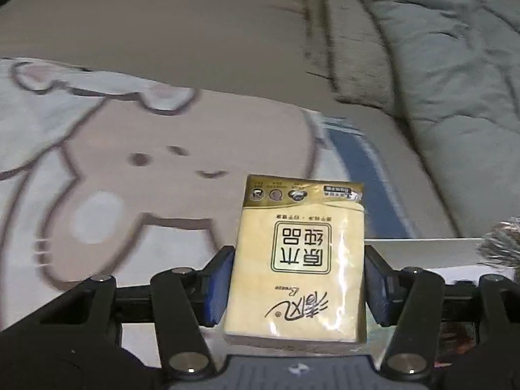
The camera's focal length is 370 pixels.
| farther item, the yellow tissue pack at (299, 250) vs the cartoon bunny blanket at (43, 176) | cartoon bunny blanket |
